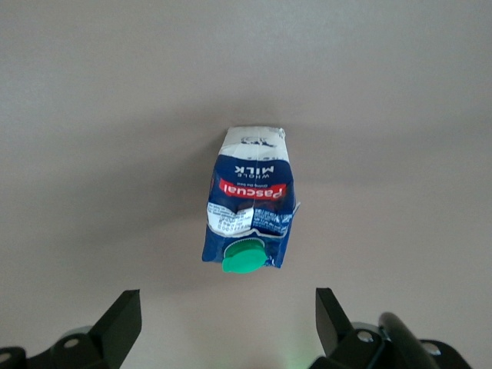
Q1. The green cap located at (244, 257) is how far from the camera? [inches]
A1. Its depth is about 9.0 inches.

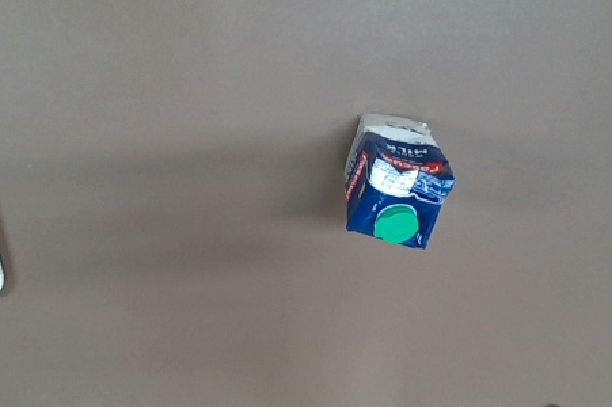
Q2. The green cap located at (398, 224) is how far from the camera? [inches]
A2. Its depth is about 16.0 inches.

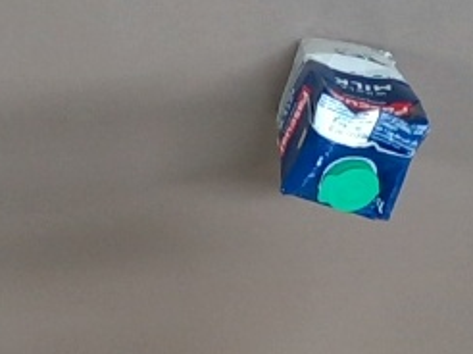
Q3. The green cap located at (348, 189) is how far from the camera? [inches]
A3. Its depth is about 16.6 inches.

